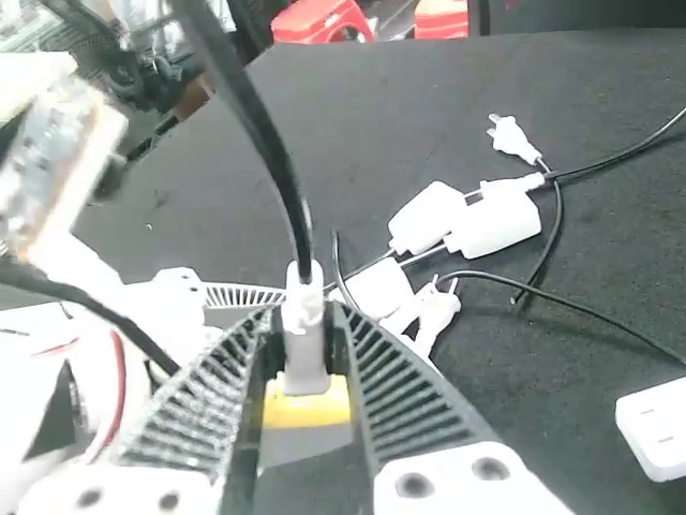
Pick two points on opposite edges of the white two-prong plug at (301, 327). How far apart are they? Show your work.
True size ≈ 1.0 cm
Edge pixels: (283, 328), (324, 327)
Size in the image = √((324 − 283)² + (328 − 327)²) = 41 px
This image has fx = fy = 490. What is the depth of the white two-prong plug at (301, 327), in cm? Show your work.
Distance = focal length × true size / size in the image = 490 × 1.0 / 41 = 12.0 cm
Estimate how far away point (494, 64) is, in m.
0.452
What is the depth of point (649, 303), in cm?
24.5
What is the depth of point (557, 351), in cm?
24.8
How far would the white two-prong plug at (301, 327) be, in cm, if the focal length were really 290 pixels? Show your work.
Distance = focal length × true size / size in the image = 290 × 1.0 / 41 = 7.1 cm
